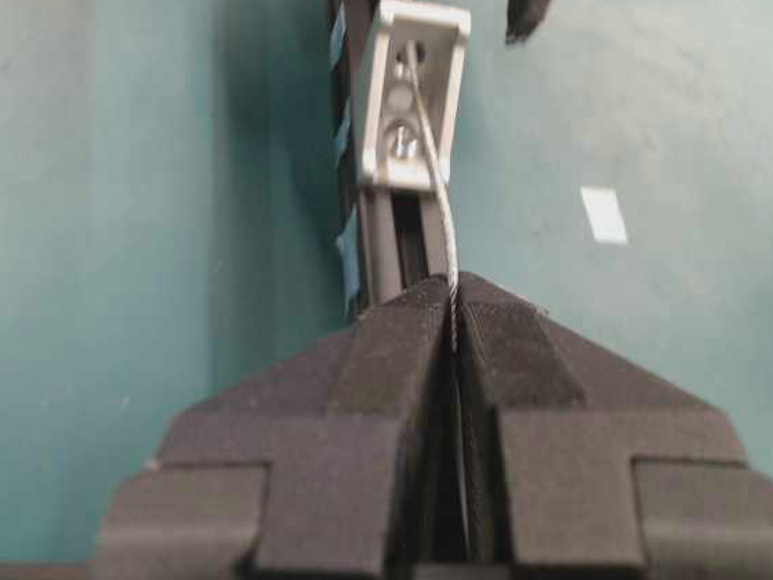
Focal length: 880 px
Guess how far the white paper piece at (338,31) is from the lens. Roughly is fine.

0.21 metres.

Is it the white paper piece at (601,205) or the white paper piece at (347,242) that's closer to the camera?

The white paper piece at (347,242).

